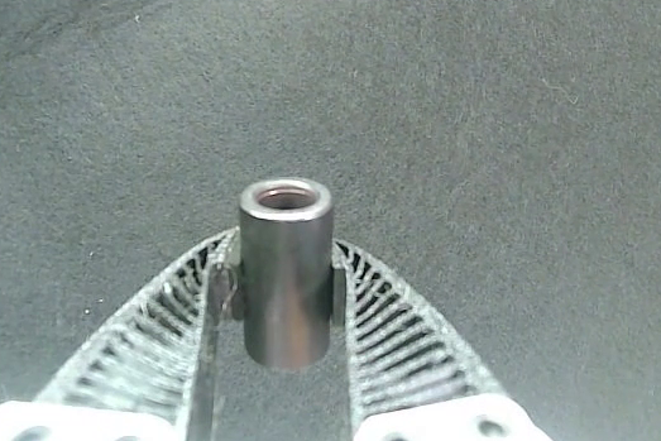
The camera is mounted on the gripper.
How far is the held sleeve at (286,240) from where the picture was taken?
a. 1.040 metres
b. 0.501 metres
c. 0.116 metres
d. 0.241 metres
c.
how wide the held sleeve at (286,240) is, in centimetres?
1.9 centimetres
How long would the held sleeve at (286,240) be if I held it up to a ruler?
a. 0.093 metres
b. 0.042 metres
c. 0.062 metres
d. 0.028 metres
b.
